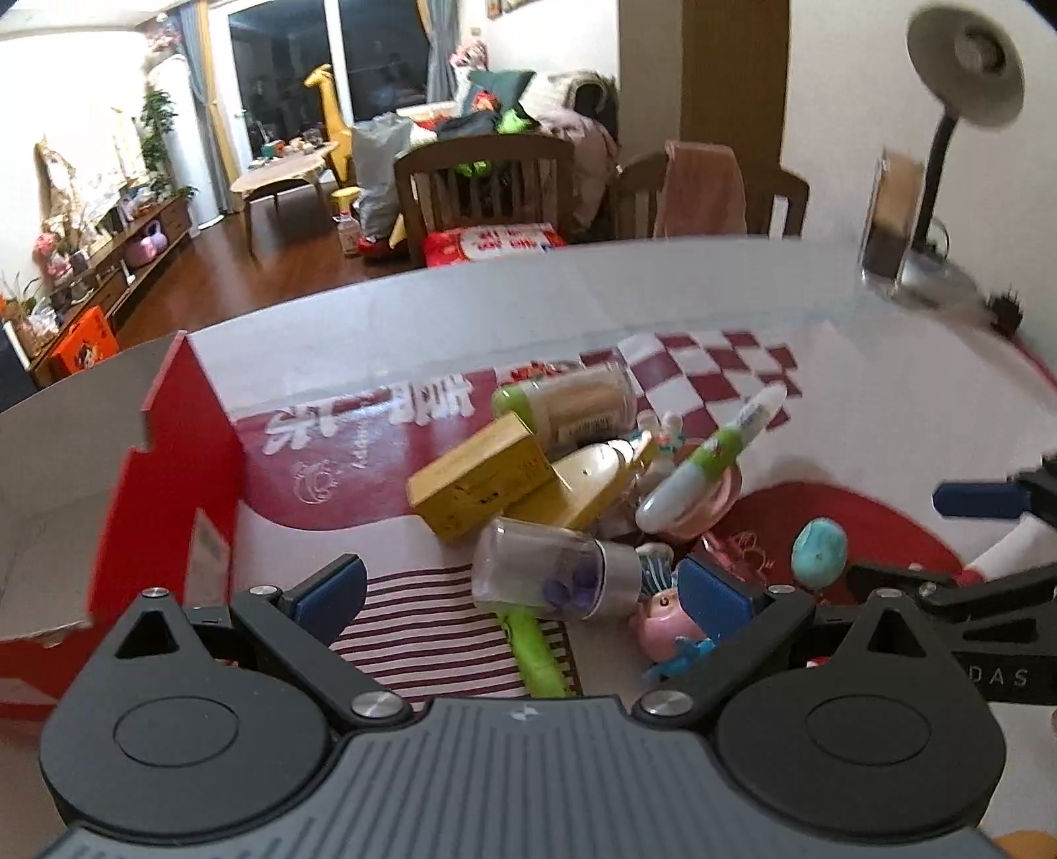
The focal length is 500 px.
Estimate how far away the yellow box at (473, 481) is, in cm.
25.4
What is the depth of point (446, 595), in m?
0.243
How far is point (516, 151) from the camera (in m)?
1.072
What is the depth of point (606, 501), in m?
0.238
